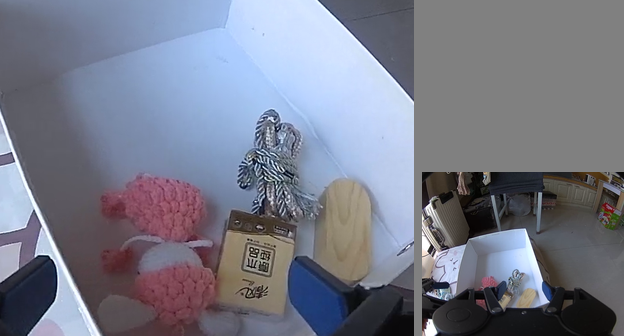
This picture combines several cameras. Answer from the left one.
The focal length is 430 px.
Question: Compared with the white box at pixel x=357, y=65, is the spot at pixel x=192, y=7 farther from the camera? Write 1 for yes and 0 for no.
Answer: 1

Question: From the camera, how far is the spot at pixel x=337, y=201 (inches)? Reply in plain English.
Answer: From the viewpoint of this photo, the spot at pixel x=337, y=201 is 13.0 in away.

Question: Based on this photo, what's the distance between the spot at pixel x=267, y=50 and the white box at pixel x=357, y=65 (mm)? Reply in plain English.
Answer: The distance of the spot at pixel x=267, y=50 from the white box at pixel x=357, y=65 is about 107 mm.

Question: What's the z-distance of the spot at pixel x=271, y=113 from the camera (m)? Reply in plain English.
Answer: Measured from the camera, the spot at pixel x=271, y=113 is 0.350 m away.

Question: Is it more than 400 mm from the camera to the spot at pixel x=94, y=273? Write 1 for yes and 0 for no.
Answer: 0

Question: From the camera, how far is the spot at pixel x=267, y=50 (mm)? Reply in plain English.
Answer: From where the picture was taken, the spot at pixel x=267, y=50 is about 395 mm away.

